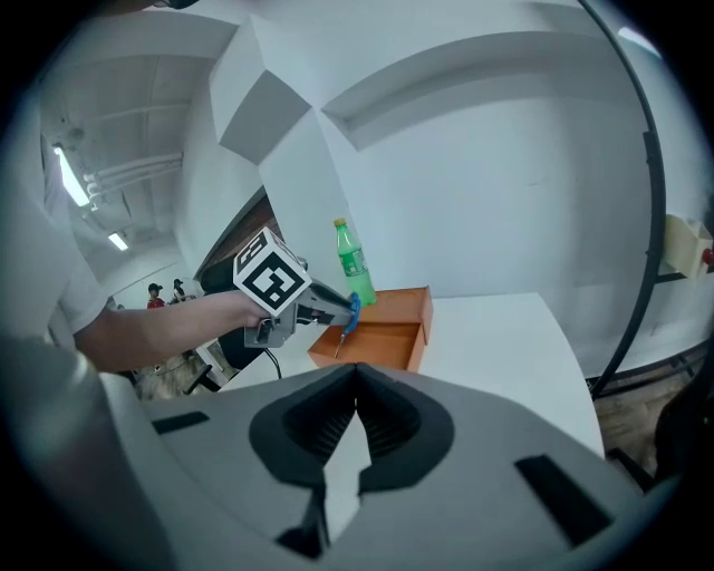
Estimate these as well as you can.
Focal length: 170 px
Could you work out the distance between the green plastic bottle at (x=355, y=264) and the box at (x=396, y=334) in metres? 0.194
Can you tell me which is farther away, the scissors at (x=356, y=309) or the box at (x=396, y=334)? box
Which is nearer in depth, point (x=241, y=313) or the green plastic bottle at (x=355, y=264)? point (x=241, y=313)
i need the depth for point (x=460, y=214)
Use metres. 0.504
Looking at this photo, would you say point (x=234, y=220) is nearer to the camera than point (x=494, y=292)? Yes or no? No.
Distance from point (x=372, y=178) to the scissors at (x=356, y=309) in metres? 0.554
